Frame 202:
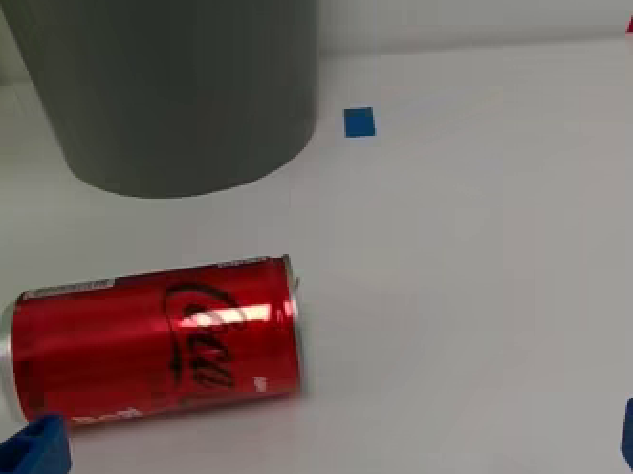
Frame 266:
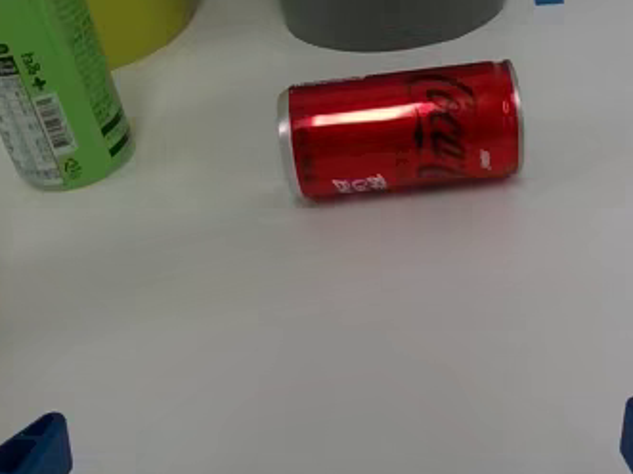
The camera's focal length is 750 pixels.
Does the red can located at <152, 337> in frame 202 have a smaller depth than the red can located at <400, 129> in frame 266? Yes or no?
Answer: Yes.
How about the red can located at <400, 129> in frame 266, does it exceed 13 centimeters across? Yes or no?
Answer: No.
